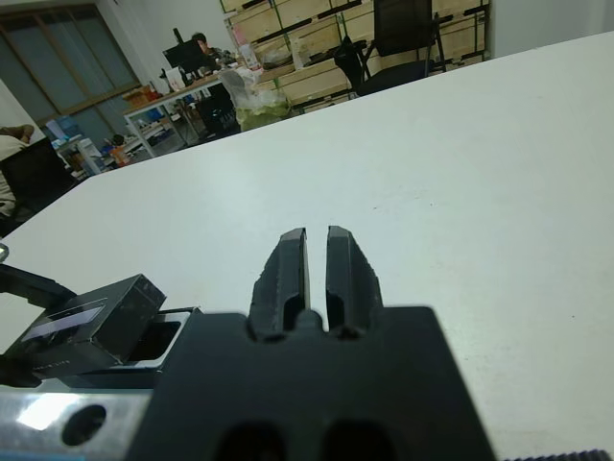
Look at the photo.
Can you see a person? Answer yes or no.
Yes.
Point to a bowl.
No bowl in view, so I can't say.
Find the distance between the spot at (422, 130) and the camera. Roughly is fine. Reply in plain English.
The depth is 0.4 m.
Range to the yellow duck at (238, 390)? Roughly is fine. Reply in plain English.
I can't see the yellow duck here.
